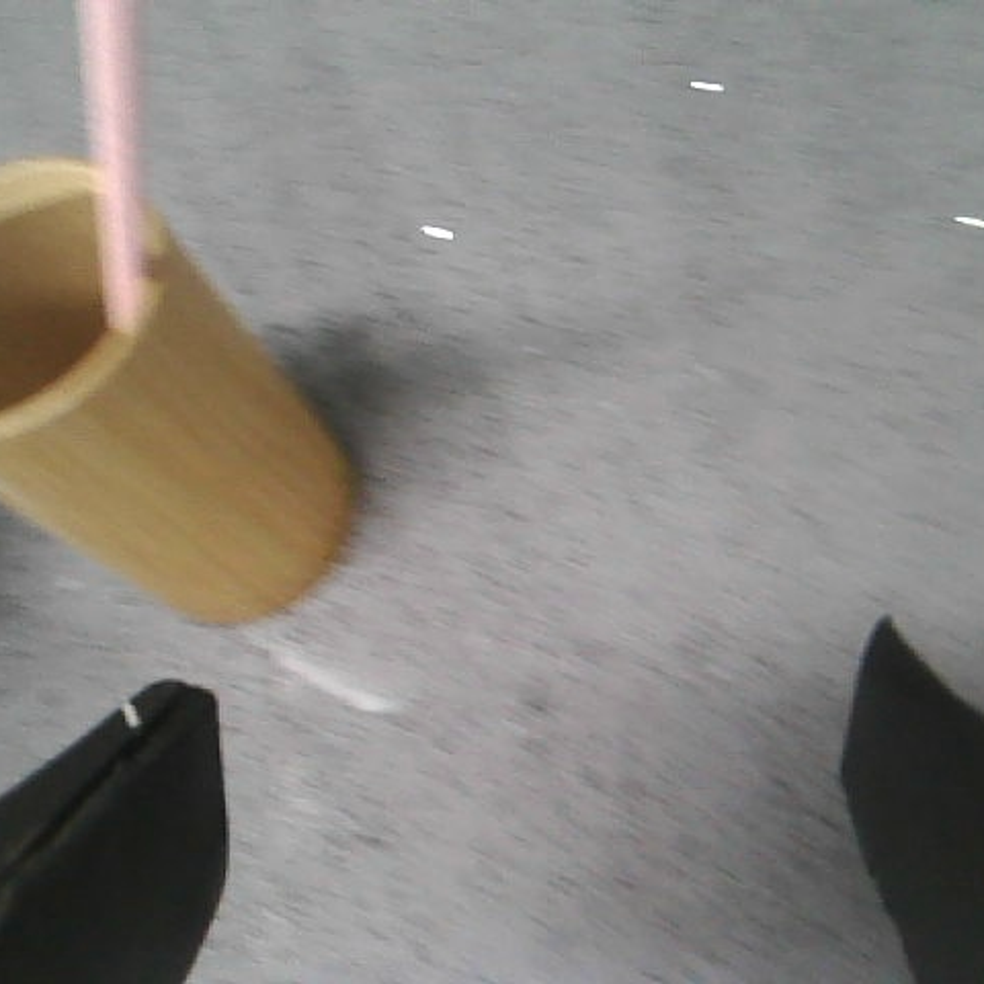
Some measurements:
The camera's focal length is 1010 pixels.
How far are the gripper fingertips from the pale pink chopstick, in inches?
=> About 5.9 in
